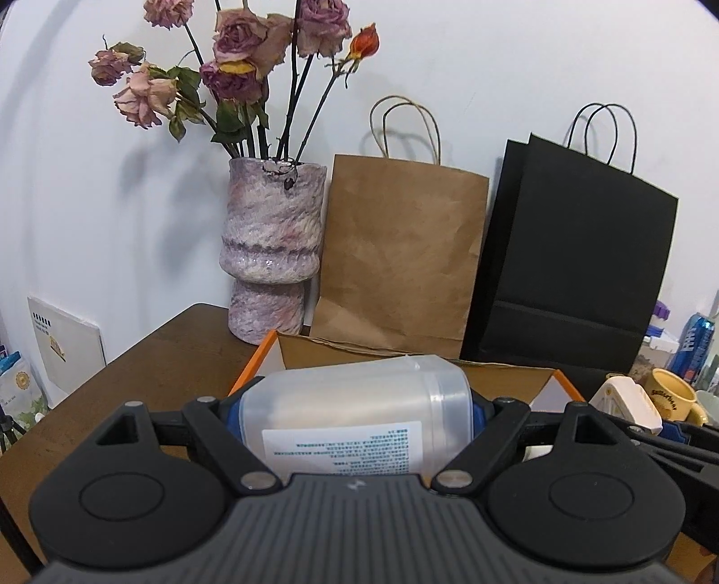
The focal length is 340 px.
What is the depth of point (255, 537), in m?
0.042
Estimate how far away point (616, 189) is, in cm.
30.6
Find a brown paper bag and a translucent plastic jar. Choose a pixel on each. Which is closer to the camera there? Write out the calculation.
Brown paper bag: at (399, 251), depth ≈ 41.9 cm
Translucent plastic jar: at (354, 404), depth ≈ 9.7 cm
Depths: 9.7 < 41.9
Answer: translucent plastic jar
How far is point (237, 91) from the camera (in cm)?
26.9
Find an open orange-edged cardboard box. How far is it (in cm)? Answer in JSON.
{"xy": [265, 354], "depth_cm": 30.4}
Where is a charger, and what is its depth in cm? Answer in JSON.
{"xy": [629, 402], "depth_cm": 13.0}
